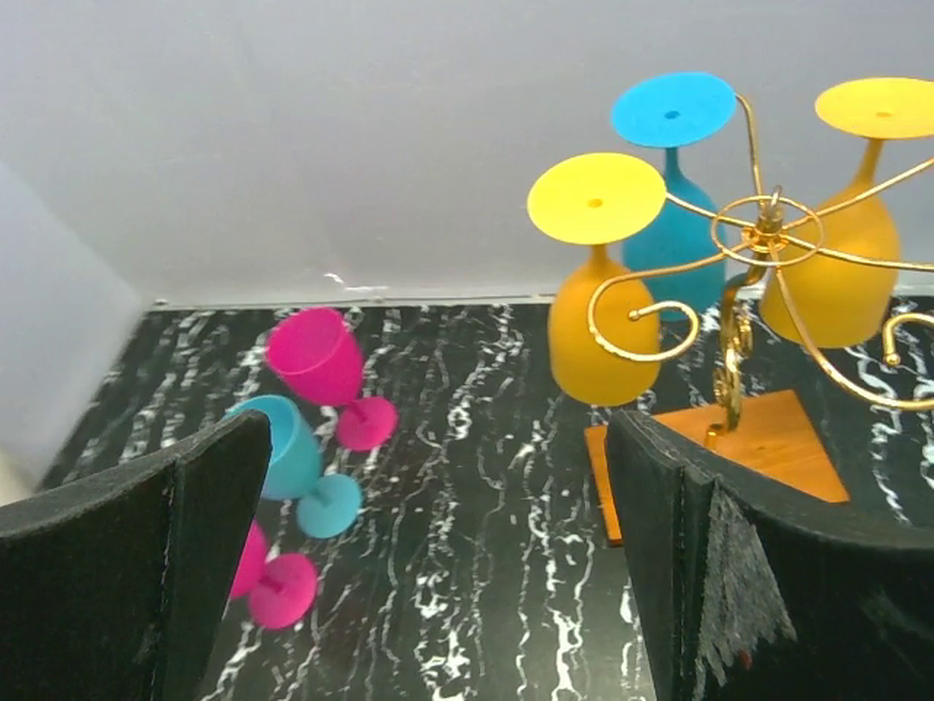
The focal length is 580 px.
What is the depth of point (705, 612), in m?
0.093
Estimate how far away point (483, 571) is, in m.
0.557
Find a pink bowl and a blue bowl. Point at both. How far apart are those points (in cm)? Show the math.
Pink bowl: pixel (329, 380), depth ~ 56.0 cm
Blue bowl: pixel (294, 473), depth ~ 51.2 cm
Gap in the image plane ~ 8.4 cm
Depth gap = 56.0 - 51.2 = 4.8 cm
Total distance = sqrt(gap in the image plane**2 + depth gap**2) = sqrt(8.4**2 + 4.8**2) = 9.7 cm
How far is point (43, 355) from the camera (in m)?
0.794
